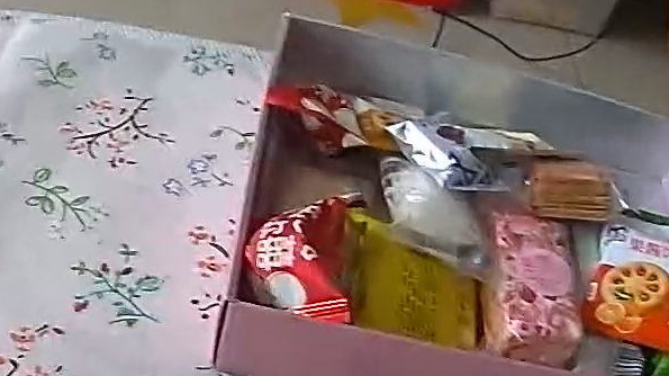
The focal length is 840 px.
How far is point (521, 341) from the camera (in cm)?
31.0
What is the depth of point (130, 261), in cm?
35.2
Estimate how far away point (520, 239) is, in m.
0.341
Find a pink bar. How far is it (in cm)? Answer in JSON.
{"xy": [532, 288], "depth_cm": 32.2}
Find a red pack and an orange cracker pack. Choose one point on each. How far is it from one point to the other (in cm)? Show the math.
Red pack: pixel (296, 262), depth: about 29.8 cm
Orange cracker pack: pixel (642, 288), depth: about 32.5 cm
Gap across the image: about 15.2 cm
Depth gap = 32.5 - 29.8 = 2.7 cm
Total distance = sqrt(gap across the image^2 + depth gap^2) = sqrt(15.2^2 + 2.7^2) = 15.4 cm
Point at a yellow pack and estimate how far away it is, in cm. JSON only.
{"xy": [412, 288], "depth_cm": 32.5}
